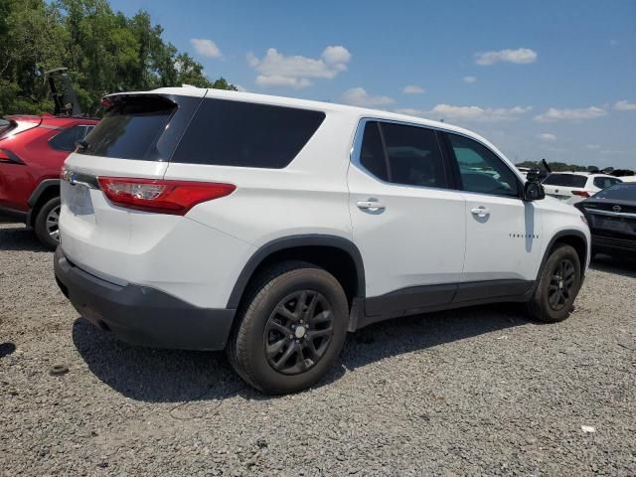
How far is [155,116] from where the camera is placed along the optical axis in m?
2.95

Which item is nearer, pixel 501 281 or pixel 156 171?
pixel 156 171

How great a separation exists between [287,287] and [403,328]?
1.92 m

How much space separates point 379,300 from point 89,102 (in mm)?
29681

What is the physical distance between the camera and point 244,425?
9.27 feet

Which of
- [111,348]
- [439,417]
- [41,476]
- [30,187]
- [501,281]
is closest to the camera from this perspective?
[41,476]

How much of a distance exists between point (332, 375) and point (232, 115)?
188 cm

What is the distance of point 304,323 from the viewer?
3164mm

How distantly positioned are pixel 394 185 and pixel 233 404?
1.81 metres

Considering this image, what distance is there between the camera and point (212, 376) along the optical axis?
3383 mm

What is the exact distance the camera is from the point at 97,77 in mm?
31828

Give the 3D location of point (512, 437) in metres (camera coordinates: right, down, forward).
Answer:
(1.12, 1.15, 2.91)

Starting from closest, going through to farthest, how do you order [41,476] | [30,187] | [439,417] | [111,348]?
[41,476] < [439,417] < [111,348] < [30,187]

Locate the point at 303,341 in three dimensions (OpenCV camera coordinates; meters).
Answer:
(-0.09, 0.65, 3.19)

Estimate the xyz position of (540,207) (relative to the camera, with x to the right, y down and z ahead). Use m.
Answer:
(2.09, -0.29, 4.74)

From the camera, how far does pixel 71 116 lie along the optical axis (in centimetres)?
708

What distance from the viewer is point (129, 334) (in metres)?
2.74

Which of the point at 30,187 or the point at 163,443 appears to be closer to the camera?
the point at 163,443

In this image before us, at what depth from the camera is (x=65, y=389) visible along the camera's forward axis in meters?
3.07

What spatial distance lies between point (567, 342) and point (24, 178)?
6.31 metres

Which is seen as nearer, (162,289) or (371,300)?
(162,289)

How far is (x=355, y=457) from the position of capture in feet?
8.55

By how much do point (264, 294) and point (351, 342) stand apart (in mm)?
1438
